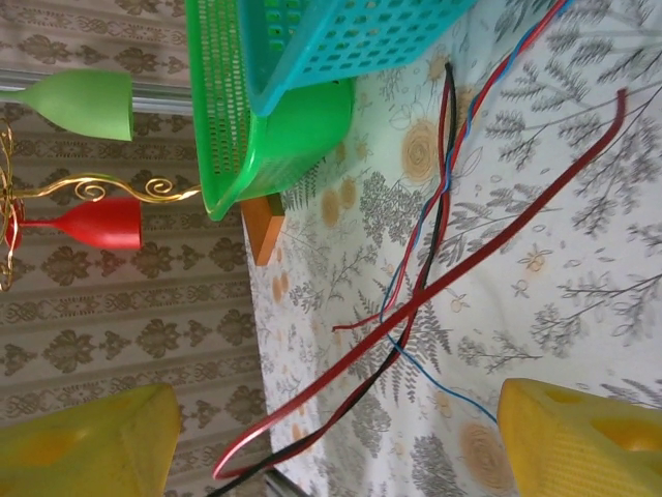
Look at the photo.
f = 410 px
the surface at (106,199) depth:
23.6 in.
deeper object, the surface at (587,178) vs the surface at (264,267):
The surface at (264,267).
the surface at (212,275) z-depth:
30.3 in.
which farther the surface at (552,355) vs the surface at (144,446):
The surface at (552,355).
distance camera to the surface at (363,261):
13.8 in.
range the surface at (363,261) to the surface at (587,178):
7.9 in.
